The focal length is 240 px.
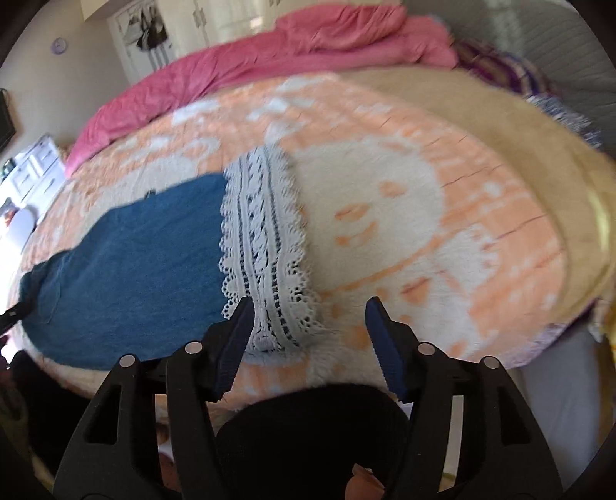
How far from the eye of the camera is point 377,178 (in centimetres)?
21.1

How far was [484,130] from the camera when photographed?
26.5 cm

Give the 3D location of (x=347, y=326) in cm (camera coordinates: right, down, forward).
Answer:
(2.5, 5.1, 14.1)

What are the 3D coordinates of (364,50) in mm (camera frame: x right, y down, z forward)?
(188, -645, 567)

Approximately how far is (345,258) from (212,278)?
98mm

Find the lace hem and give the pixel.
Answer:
[266, 239]

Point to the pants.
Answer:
(135, 262)

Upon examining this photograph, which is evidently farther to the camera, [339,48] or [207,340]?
[339,48]

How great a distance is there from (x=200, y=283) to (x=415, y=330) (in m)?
0.16

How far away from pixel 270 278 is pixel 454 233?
14.2cm

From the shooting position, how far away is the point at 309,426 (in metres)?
0.11

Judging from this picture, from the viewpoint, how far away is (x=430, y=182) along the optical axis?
0.656 ft

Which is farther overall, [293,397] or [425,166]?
[425,166]

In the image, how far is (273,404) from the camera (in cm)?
12.6

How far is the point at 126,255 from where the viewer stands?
0.664 ft

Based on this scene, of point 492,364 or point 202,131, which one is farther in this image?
point 202,131

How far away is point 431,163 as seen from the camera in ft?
0.72

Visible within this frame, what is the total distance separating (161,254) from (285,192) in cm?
13.1

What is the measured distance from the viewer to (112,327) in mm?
154
